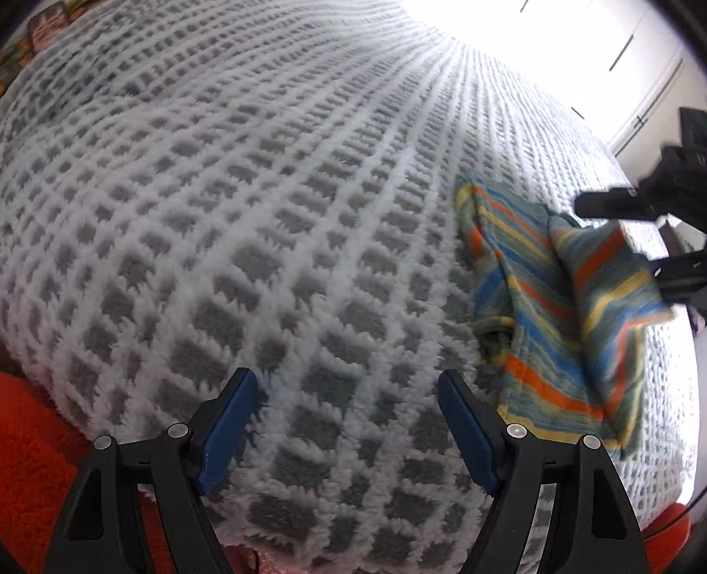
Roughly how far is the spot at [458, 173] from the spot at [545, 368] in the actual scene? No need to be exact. I get 19 centimeters.
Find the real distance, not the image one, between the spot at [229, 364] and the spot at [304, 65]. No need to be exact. 37 centimeters
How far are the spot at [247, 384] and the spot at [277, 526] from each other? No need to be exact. ~6 centimeters
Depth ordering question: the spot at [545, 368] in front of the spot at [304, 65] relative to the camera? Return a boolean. True
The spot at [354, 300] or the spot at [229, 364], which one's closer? It looks like the spot at [229, 364] is nearer.
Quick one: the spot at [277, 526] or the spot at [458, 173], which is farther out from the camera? Probably the spot at [458, 173].
